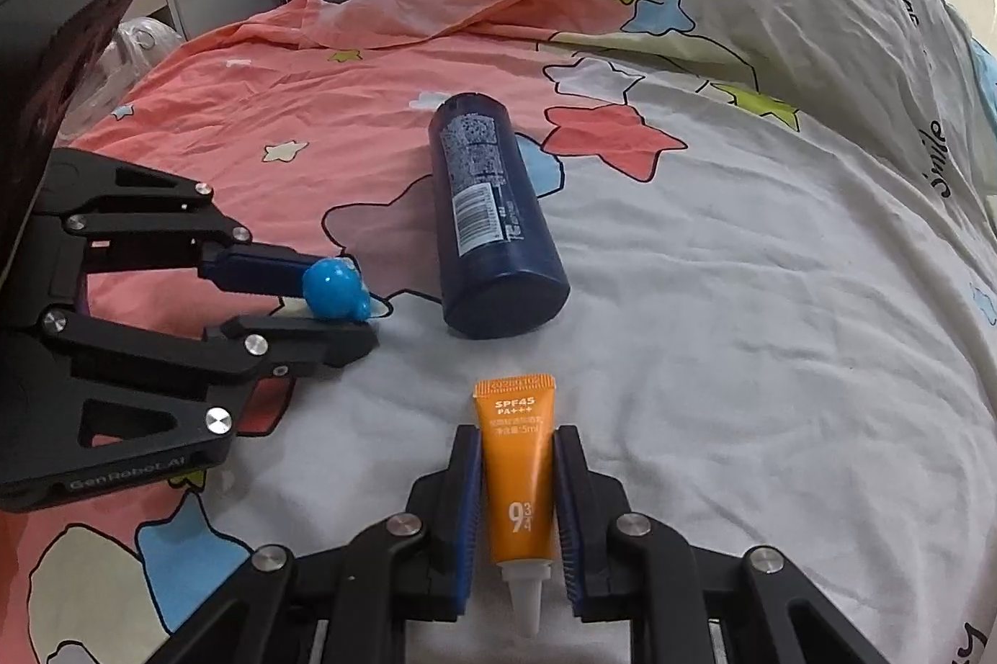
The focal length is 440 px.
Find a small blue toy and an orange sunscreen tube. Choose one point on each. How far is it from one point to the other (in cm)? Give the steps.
Small blue toy: pixel (336, 291), depth ≈ 13.3 cm
Orange sunscreen tube: pixel (516, 408), depth ≈ 12.5 cm
Gap across the image ≈ 6.7 cm
Depth gap = 13.3 - 12.5 = 0.8 cm
Total distance = √(gap across the image² + depth gap²) = √(6.7² + 0.8²) = 6.7 cm
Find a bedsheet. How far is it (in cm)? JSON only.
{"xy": [792, 343], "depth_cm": 14.7}
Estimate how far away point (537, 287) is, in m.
0.138
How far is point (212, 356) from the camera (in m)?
0.097
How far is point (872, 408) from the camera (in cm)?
12.7
